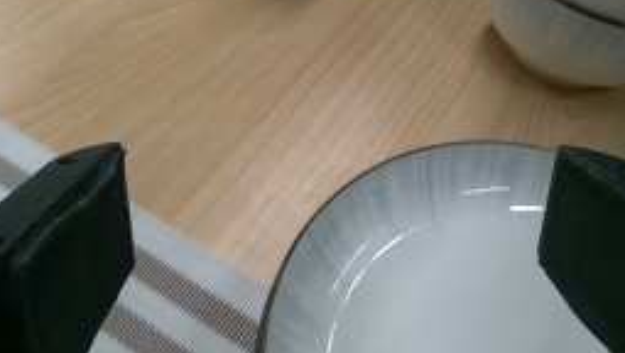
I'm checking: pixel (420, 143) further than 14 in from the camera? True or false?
false
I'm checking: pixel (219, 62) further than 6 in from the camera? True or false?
true
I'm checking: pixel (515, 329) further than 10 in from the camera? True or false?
false
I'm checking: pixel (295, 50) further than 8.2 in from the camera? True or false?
true
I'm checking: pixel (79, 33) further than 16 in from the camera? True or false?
false
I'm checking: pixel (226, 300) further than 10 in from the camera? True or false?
false
